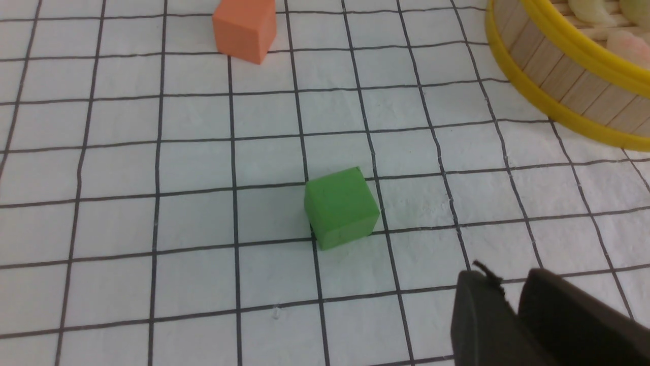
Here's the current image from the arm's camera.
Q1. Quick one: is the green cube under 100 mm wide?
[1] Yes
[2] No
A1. 1

